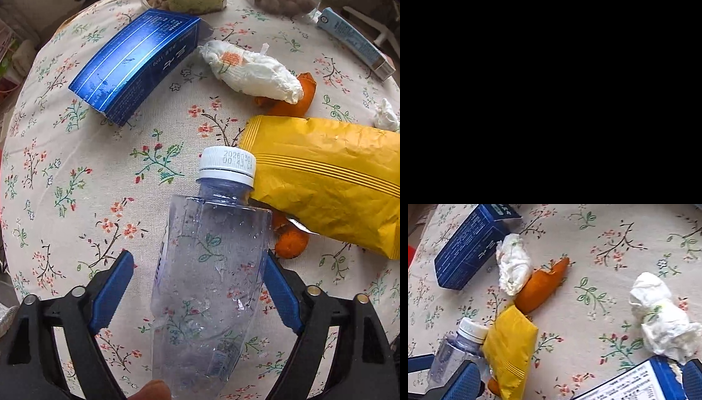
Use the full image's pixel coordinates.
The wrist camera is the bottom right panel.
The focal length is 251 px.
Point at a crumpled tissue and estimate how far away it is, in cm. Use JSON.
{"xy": [662, 320], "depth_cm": 16.7}
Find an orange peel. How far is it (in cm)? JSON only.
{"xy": [541, 284], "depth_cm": 23.7}
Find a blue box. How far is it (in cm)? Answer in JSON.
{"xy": [474, 247], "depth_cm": 27.7}
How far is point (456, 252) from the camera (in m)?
0.282
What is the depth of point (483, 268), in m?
0.312
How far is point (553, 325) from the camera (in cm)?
24.0
